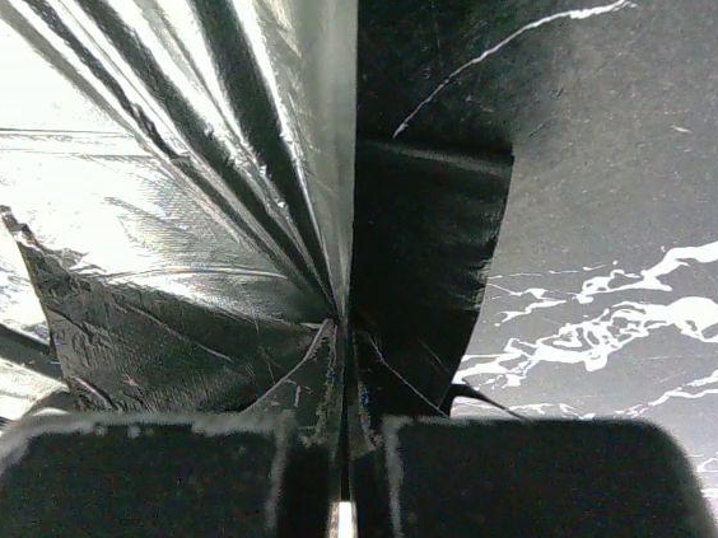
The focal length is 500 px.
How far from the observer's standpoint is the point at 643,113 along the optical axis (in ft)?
0.256

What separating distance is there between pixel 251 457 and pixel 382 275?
8.8 centimetres

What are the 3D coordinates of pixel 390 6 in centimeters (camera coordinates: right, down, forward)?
(0.4, -3.8, 7.2)

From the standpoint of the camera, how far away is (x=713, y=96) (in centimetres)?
7.4

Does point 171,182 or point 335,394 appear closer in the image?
point 335,394

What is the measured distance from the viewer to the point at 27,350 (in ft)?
0.759

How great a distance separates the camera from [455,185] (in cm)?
9.5

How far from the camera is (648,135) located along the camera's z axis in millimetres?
81

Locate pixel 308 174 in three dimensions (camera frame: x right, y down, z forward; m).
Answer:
(-0.010, -0.019, 0.100)

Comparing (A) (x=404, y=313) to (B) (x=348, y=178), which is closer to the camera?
(B) (x=348, y=178)

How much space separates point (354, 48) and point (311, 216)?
0.131ft

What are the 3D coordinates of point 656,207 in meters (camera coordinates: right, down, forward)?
(0.055, -0.011, 0.093)

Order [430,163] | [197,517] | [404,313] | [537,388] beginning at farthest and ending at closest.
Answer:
1. [537,388]
2. [404,313]
3. [430,163]
4. [197,517]

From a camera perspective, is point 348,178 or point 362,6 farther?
point 348,178

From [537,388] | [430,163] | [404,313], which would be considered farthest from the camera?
[537,388]

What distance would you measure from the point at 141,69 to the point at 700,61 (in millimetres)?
89

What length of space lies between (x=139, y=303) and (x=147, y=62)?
8.0 cm

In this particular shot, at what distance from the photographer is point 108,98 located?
0.311 ft

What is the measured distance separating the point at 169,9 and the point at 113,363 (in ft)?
0.416

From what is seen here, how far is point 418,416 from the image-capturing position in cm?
7.9

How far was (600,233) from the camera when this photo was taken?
10.1 centimetres

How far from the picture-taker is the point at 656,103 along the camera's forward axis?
76 mm

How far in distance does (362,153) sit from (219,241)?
4.7 centimetres
